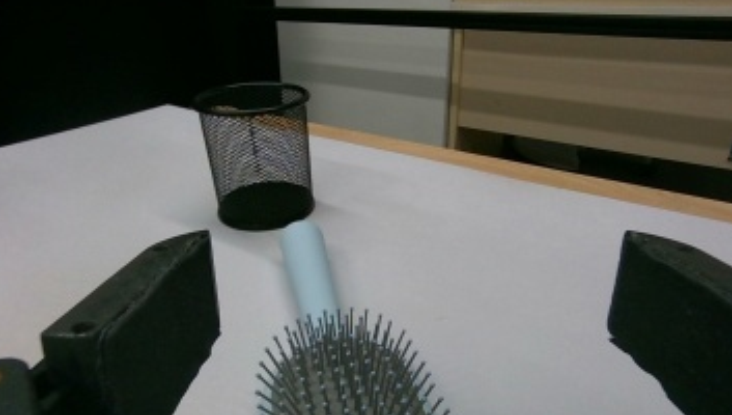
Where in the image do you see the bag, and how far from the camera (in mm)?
I can't spot any bag.
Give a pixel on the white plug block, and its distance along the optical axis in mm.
No white plug block in view, so I can't say.
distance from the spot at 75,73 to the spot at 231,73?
481 mm.
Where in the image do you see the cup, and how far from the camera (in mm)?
254,154, 332 mm
